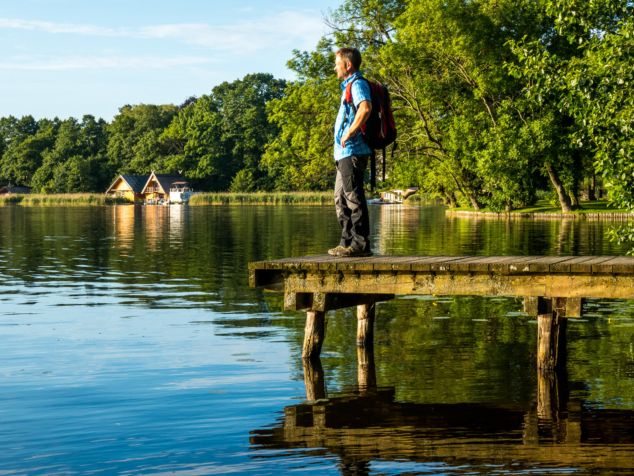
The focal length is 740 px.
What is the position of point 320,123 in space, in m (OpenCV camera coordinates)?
(0.23, -8.57, 55.22)

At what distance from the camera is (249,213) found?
61813 millimetres

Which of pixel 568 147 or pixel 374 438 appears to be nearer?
pixel 374 438

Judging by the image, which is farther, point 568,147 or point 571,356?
point 568,147

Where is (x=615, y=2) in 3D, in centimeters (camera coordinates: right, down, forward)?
(488, -385, 1203)

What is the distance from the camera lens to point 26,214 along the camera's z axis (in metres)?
60.6

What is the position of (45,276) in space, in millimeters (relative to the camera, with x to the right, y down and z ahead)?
(-6527, 925, 17788)

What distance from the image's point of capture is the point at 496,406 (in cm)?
675

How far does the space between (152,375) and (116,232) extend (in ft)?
95.2

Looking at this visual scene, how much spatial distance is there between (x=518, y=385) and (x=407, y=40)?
4340 cm

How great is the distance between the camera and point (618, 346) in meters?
9.37

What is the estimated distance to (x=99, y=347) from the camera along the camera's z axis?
377 inches

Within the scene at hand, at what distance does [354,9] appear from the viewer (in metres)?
53.6

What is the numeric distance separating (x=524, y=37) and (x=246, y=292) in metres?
7.88

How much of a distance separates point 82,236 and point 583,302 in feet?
91.8

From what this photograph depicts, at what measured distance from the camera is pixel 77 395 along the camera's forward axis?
7.21m

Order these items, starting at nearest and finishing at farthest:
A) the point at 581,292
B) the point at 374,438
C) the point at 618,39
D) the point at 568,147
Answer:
the point at 374,438 < the point at 581,292 < the point at 618,39 < the point at 568,147

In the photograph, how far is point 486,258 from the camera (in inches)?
332

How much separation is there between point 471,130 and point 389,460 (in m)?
45.2

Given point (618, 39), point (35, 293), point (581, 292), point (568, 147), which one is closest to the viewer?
point (581, 292)

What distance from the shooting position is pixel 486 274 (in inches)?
306

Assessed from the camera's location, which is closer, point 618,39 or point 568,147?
point 618,39

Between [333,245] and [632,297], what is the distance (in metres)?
16.9
